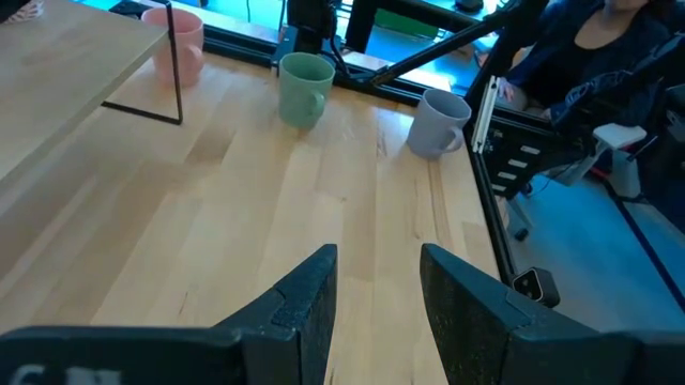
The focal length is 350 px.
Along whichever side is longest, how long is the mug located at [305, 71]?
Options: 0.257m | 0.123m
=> 0.123m
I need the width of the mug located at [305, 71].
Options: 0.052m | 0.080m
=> 0.080m
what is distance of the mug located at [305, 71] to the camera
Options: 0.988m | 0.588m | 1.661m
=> 0.588m
